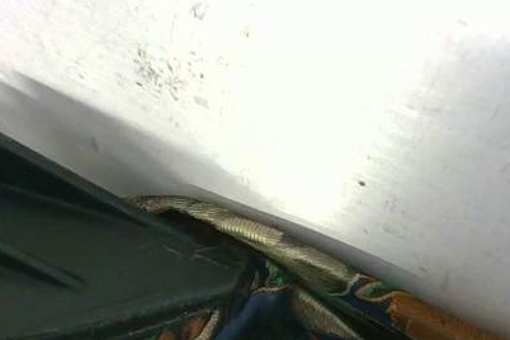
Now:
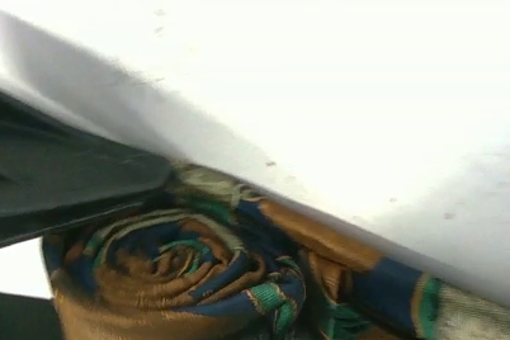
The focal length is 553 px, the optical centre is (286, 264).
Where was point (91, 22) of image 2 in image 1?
[105, 2]
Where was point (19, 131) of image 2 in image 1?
moved
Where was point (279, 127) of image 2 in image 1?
[379, 136]
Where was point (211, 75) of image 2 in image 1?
[277, 67]
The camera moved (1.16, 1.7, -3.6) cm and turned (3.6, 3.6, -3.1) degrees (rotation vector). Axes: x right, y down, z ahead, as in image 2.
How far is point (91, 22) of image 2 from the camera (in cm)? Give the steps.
In image 1: (105, 2)
Lens distortion: small
Corrected for the turn = (105, 2) rotated by (-3.6, -3.6, 3.1) degrees = (85, 28)
Shift in x = 85 - 91 = -6 px, too small to triangulate
Estimated depth ≈ 13.4 cm
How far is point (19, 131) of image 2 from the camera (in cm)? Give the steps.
In image 1: it moved, so can't triangulate
Estimated depth ≈ 14.4 cm
